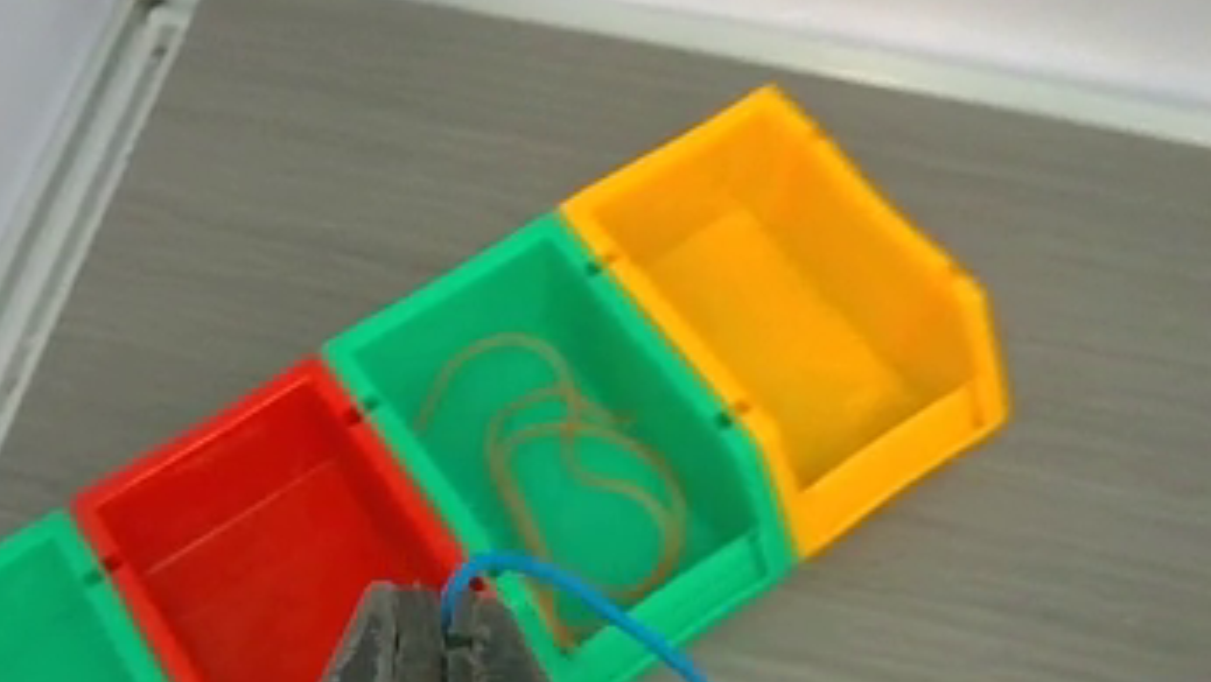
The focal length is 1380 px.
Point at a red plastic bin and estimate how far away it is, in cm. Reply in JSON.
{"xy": [246, 536], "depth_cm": 62.3}
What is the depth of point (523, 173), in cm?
70.6
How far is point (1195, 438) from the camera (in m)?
0.628
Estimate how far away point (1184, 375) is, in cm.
64.2
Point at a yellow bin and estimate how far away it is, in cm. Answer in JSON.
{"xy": [813, 309], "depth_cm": 66.2}
